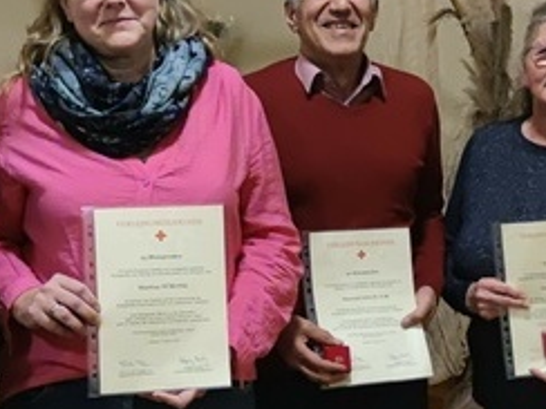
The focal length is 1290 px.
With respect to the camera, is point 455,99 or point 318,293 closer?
point 318,293

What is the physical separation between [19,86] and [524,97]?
916mm

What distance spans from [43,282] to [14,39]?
8.64 feet

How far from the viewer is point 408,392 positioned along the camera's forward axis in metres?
2.14

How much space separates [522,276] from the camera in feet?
6.75

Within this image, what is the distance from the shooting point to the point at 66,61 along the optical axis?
1.80 metres

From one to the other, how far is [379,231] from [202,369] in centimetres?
47

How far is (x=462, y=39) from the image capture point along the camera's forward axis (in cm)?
415

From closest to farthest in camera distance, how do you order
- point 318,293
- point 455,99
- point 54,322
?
1. point 54,322
2. point 318,293
3. point 455,99

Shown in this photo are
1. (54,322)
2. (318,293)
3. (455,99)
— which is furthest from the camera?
(455,99)

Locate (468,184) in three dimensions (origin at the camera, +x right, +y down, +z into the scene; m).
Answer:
(0.33, -0.03, 2.21)

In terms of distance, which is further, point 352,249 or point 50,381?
point 352,249

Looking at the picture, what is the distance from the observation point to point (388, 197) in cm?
213

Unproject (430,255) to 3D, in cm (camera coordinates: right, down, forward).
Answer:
(27, 9, 222)

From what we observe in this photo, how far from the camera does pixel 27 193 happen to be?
1.79 meters

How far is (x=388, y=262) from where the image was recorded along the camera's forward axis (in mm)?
2111

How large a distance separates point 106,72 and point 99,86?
1.6 inches

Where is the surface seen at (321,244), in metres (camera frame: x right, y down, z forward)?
(0.08, 0.06, 2.07)

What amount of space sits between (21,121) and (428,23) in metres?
2.16

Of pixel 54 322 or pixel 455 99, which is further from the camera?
pixel 455 99

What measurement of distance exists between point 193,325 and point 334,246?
1.23 ft

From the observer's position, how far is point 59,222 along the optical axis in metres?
1.76

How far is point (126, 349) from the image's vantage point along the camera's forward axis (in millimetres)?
1734
